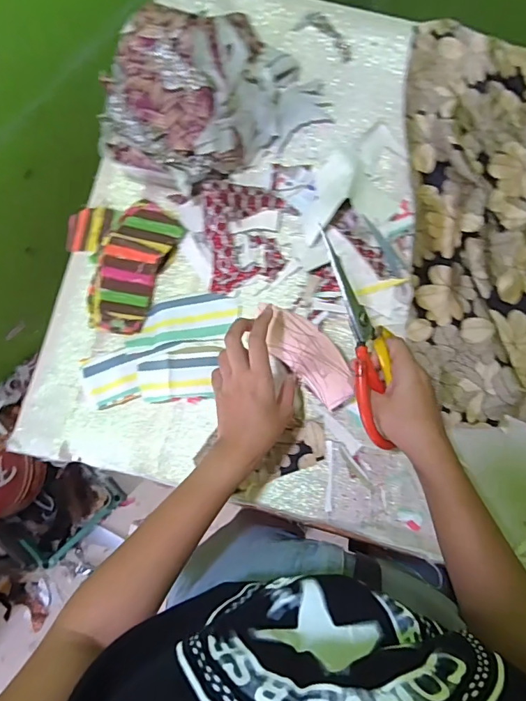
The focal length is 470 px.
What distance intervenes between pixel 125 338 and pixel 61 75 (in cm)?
46.8

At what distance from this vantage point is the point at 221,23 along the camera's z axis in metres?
0.514

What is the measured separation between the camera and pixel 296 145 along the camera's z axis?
0.577m

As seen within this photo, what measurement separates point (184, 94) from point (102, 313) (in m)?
0.240

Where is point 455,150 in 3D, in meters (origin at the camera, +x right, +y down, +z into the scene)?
(0.214, -0.218, 0.540)

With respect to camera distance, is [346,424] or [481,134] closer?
[346,424]

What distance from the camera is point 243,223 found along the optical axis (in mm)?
557

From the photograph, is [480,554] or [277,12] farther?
[277,12]

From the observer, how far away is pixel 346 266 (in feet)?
1.712

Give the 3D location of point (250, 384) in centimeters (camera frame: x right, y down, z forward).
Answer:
(-1.2, 3.4, 42.8)

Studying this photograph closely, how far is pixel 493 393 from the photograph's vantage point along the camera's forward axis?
493 millimetres

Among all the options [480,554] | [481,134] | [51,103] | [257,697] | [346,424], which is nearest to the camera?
[257,697]

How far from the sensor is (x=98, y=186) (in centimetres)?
57.6

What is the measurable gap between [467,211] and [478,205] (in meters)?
0.013

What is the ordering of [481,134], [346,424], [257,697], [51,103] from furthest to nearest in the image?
1. [51,103]
2. [481,134]
3. [346,424]
4. [257,697]

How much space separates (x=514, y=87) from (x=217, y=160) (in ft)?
1.160

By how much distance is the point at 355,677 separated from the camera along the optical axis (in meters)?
0.202

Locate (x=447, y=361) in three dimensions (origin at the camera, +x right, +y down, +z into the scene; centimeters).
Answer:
(20.3, 1.4, 50.9)

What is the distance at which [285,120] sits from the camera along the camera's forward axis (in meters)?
0.569

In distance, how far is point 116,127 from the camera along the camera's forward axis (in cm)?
52.1

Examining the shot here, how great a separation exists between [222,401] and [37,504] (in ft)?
3.127

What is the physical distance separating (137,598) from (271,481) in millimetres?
200

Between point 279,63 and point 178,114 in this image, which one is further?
point 279,63
